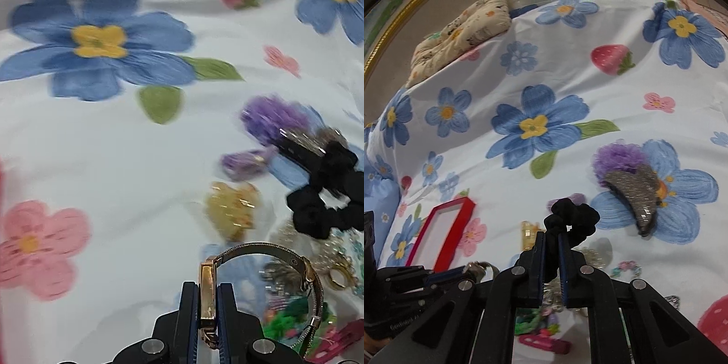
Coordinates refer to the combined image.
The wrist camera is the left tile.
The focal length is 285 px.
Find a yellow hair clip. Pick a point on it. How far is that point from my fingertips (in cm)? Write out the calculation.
Where the fingertips would meet: pixel (205, 292), depth: about 13.1 cm
Yellow hair clip: pixel (233, 207), depth: about 20.6 cm
Forward = object depth - fingertip depth = 20.6 - 13.1 = 7.5 cm
Right of the fingertips: about 2.0 cm
Down from the fingertips: about -4.3 cm
Total distance = sqrt(forward^2 + right^2 + down^2) = sqrt(7.5^2 + 2.0^2 + (-4.3)^2) = 8.9 cm
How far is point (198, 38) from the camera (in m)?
0.382
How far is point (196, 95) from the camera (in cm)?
30.6
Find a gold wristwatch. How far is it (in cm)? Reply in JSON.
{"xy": [208, 295], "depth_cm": 11.5}
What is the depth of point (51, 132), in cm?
22.5
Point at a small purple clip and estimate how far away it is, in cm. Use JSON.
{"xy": [247, 163], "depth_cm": 24.0}
